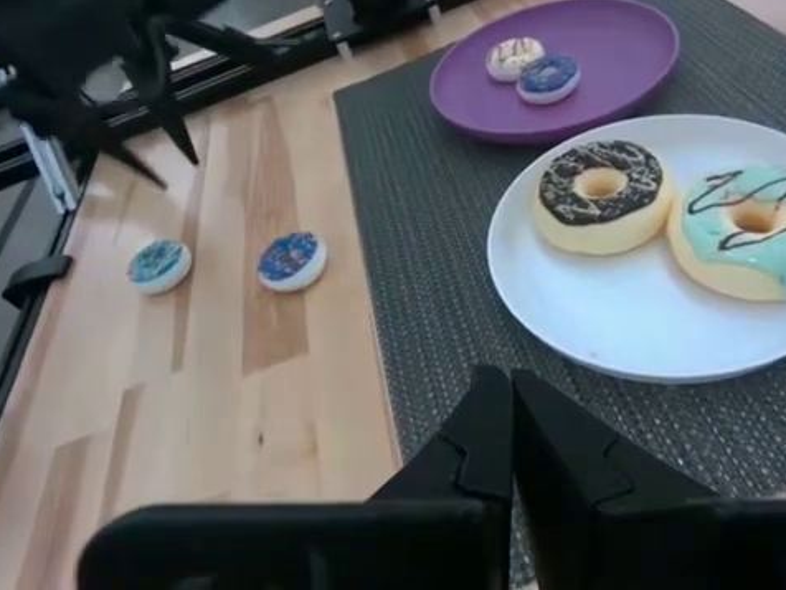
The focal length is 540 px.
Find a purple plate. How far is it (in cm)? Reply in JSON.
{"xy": [611, 33], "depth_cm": 45.2}
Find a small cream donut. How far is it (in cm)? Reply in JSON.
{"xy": [516, 52], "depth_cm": 45.4}
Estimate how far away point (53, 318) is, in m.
0.431
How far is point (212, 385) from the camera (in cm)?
34.0
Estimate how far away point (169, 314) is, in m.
0.396
